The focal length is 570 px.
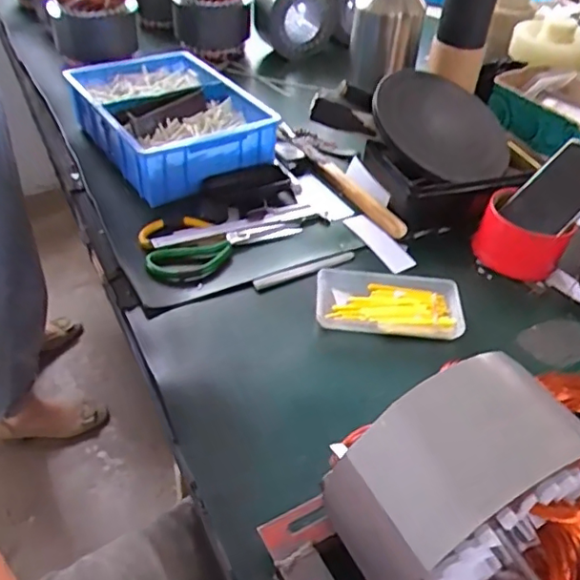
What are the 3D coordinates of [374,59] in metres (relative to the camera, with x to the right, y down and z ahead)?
(0.148, -0.403, 1.005)

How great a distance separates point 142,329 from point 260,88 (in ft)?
2.314

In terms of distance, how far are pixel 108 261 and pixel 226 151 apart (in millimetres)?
207

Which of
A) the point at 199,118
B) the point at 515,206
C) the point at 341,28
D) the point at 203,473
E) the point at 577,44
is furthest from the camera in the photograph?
the point at 341,28

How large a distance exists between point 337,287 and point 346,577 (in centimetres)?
29.2

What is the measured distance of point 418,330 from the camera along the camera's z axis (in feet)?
1.955

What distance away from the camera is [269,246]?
2.270ft

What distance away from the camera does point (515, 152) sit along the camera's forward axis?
0.795 metres

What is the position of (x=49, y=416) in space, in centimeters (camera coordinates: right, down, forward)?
(-54.4, 28.5, 129.7)

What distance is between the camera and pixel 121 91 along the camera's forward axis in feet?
2.700

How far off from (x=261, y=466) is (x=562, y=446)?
0.276 m

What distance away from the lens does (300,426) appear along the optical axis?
519 mm

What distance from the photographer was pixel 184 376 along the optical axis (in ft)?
1.788

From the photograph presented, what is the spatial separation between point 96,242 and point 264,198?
0.215 metres

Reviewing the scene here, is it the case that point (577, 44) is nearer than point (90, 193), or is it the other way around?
point (90, 193)

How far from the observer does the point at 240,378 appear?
0.548 metres

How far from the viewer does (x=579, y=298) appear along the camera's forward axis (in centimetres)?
66.4

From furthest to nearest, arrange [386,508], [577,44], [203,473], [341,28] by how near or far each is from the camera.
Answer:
[341,28] > [577,44] > [203,473] > [386,508]

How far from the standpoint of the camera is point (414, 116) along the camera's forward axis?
77.2 centimetres

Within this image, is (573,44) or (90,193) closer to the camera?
(90,193)

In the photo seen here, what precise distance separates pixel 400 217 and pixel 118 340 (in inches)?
40.60

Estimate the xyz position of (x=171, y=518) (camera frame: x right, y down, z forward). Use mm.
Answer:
(-133, 256, 643)

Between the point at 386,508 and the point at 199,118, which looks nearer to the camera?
the point at 386,508
